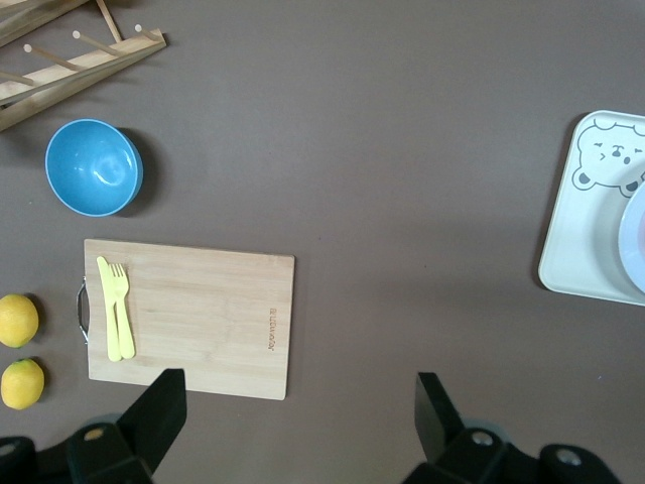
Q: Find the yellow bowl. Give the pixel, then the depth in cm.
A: Can't see any yellow bowl.
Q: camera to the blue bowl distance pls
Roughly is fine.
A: 58cm.
